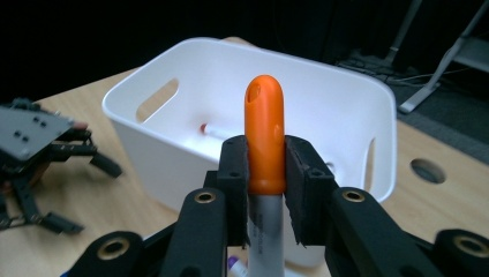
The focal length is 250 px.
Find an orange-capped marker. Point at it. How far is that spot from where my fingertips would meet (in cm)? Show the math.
Where the fingertips would meet: at (263, 157), depth ≈ 11.2 cm
Orange-capped marker: at (263, 98), depth ≈ 10.3 cm
Ahead = object depth - fingertip depth = 10.3 - 11.2 = -0.9 cm
Right of the fingertips ≈ -0.1 cm
Down from the fingertips ≈ -2.5 cm
Straight-line distance = √(ahead² + right² + down²) = √((-0.9)² + (-0.1)² + (-2.5)²) = 2.7 cm
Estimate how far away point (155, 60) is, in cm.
28.3
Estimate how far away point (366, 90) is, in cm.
28.5
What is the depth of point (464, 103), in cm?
169.3
